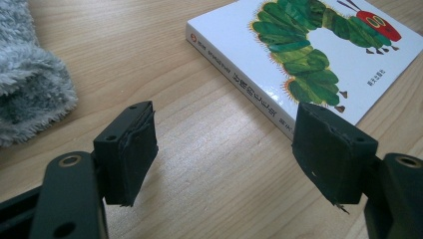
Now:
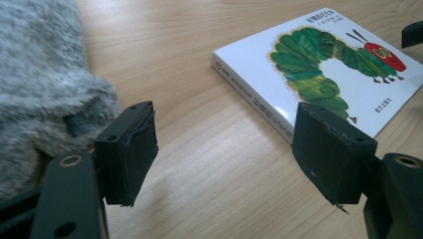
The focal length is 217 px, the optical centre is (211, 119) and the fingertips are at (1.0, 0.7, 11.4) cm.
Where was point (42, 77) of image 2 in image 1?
out of view
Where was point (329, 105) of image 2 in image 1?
[318, 78]
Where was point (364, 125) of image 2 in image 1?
[355, 100]
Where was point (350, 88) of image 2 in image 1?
[341, 59]
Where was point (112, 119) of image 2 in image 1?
[65, 102]
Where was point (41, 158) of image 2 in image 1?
out of view
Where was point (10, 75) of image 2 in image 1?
out of view
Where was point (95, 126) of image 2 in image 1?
[42, 110]
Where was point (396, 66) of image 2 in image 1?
[391, 35]
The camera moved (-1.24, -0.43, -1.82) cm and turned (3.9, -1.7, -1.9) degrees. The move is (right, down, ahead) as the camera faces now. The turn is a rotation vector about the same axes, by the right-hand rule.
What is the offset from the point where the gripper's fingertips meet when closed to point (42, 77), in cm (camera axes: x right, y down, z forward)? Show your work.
Same point in image 1: out of view, so can't triangulate
Depth by eye ≈ 12.0 cm
Right of the camera = (x - centre x) × depth / focal length = (42 - 211) × 12.0 / 217 = -9.3 cm
Down from the camera = (y - centre y) × depth / focal length = (77 - 119) × 12.0 / 217 = -2.3 cm
Offset = (right, down, depth) - fingertips = (-9.3, -2.3, 12.0) - (1.0, 0.7, 11.4) = (-10.3, -3.0, 0.6) cm
Between the fingers? no
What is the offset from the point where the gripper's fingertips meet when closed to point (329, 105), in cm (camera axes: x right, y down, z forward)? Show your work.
Same point in image 1: (318, 78)
Lens distortion: small
Corrected for the turn = (318, 78) rotated by (-3.9, 1.7, 1.9) degrees = (326, 96)
Disparity in y = 96 - 105 = -9 px, too small to triangulate
Depth by eye ≈ 16.2 cm
Right of the camera = (x - centre x) × depth / focal length = (329 - 211) × 16.2 / 217 = 8.8 cm
Down from the camera = (y - centre y) × depth / focal length = (105 - 119) × 16.2 / 217 = -1.0 cm
Offset = (right, down, depth) - fingertips = (8.8, -1.0, 16.2) - (1.0, 0.7, 11.4) = (7.8, -1.7, 4.8) cm
Between the fingers? no
